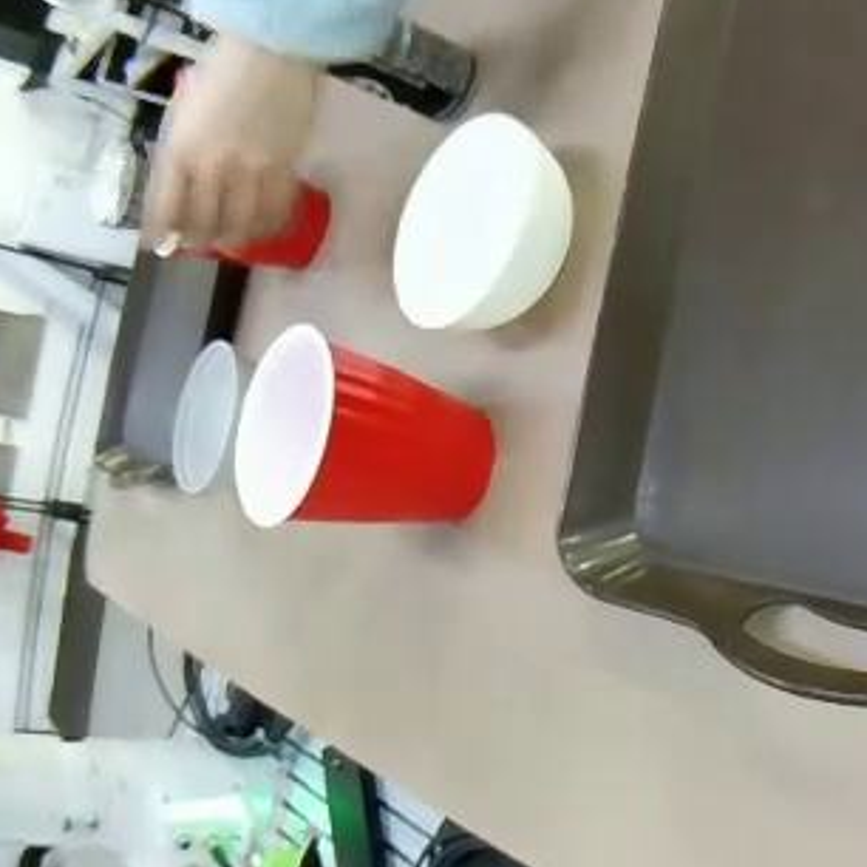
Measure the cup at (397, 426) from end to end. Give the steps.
Actual size: about 13.4 cm
Opposite edges: (239, 426), (491, 426)
Size in the image = 491 - 239 = 252 px
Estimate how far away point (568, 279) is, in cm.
50.9
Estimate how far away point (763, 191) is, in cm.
40.9
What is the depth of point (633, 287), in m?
0.438
